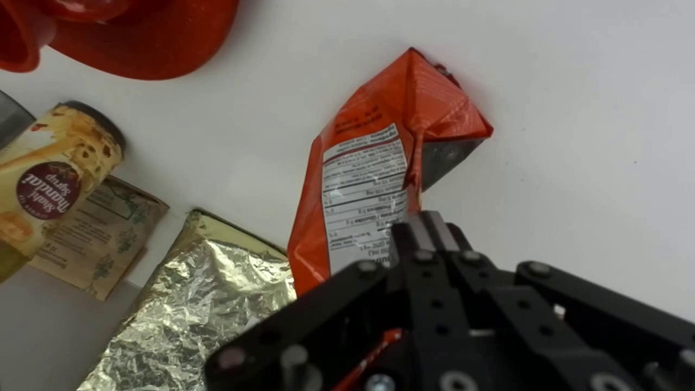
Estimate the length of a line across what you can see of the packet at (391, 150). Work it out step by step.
True span ≈ 12.3 cm
Edge pixels: (294, 275), (450, 76)
Span in pixels = √((450 − 294)² + (275 − 76)²) = 253 px
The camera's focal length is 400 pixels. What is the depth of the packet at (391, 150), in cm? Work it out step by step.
Depth = focal length × true span ÷ span in pixels = 400 × 12.3 ÷ 253 = 19.4 cm
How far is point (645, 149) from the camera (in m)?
0.205
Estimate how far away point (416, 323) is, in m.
0.092
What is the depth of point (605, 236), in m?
0.264
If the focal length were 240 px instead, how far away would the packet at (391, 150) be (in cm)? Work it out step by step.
Depth = focal length × true span ÷ span in pixels = 240 × 12.3 ÷ 253 = 11.7 cm
